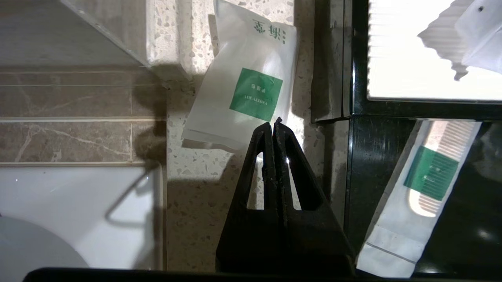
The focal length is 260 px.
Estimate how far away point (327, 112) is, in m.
0.149
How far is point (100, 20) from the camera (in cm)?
9.2
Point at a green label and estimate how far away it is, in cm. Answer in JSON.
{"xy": [255, 94], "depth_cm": 16.5}
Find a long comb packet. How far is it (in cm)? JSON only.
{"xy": [415, 196], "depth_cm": 16.8}
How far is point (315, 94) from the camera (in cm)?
17.3
